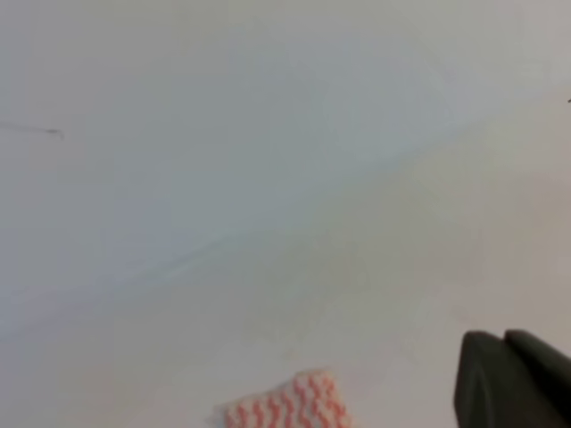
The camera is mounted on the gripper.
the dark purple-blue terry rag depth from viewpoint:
Dark purple-blue terry rag not found.
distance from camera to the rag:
391 mm.
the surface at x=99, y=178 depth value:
469 mm.
